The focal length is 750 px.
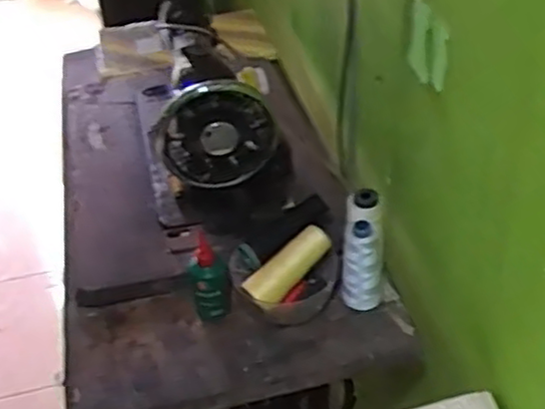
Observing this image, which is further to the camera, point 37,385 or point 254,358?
point 37,385

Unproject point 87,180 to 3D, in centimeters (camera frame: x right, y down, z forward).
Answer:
(-27.2, -3.5, 111.2)

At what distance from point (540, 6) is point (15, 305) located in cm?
174.2

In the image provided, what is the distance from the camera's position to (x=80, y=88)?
1.281m

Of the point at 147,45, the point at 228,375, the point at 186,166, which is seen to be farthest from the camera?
the point at 147,45

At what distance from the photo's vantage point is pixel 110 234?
102.9 centimetres

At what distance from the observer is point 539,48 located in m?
0.573

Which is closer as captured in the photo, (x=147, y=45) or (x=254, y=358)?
(x=254, y=358)

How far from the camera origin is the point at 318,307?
0.860 m

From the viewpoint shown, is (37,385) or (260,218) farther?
(37,385)

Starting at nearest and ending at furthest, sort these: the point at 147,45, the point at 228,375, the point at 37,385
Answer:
the point at 228,375 → the point at 147,45 → the point at 37,385

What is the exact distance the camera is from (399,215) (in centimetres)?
99.8

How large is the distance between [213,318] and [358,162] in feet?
1.041

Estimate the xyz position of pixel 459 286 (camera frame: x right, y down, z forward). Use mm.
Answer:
(209, 91, 826)

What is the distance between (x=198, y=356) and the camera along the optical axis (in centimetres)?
83.7

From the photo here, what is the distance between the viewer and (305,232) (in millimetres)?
874

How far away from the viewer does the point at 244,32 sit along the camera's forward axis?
146.6 cm

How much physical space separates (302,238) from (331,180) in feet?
0.762

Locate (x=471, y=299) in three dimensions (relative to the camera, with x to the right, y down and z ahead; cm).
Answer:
(21.6, 10.3, 80.2)

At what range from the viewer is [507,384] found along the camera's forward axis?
73.8cm

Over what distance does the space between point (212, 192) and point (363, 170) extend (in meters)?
0.214

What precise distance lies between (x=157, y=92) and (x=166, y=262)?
0.410 metres

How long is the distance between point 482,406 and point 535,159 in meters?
0.271
